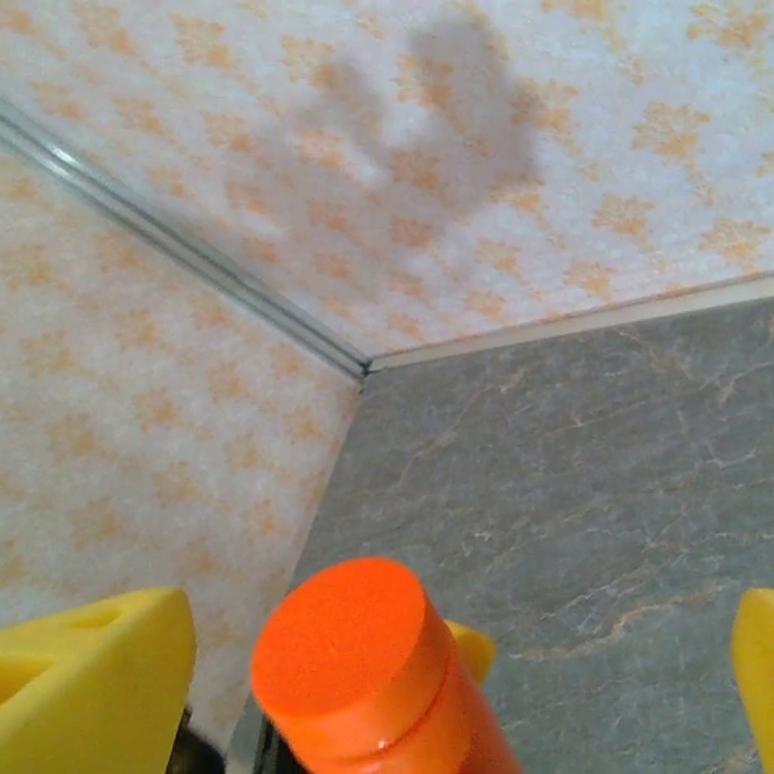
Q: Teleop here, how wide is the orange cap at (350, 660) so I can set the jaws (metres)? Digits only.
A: 0.047
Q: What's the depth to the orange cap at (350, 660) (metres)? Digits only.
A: 0.159
